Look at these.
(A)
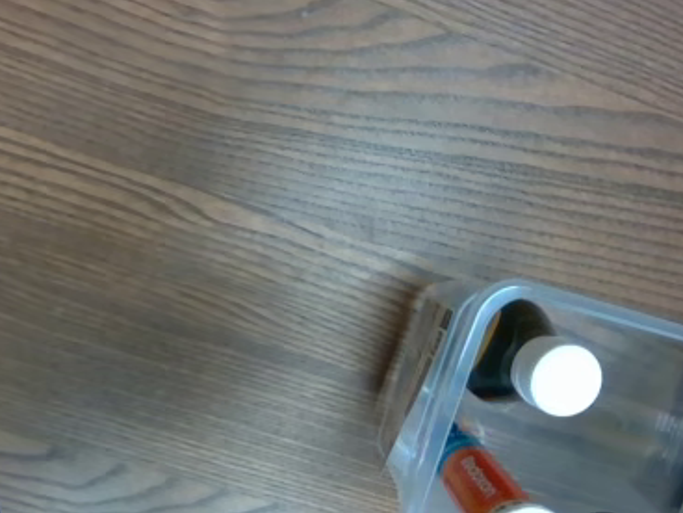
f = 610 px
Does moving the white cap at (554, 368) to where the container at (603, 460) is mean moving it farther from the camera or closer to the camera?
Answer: Farther.
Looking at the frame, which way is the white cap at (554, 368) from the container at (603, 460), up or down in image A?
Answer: Up.
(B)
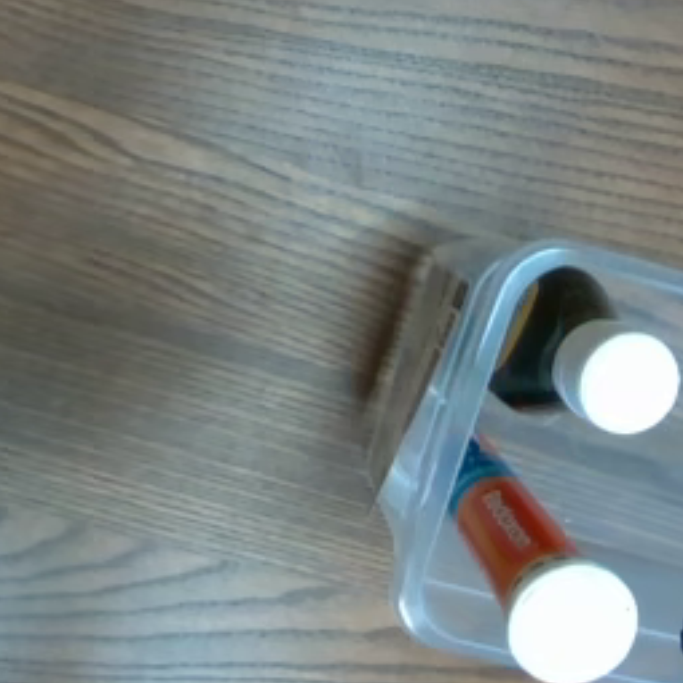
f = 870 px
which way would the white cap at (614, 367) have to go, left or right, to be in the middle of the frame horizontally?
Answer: Left.
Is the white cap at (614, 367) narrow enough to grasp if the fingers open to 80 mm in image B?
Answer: Yes.
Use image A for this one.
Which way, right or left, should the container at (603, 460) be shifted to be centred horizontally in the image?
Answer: Left.
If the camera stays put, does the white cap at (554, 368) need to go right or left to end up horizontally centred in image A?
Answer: Left.
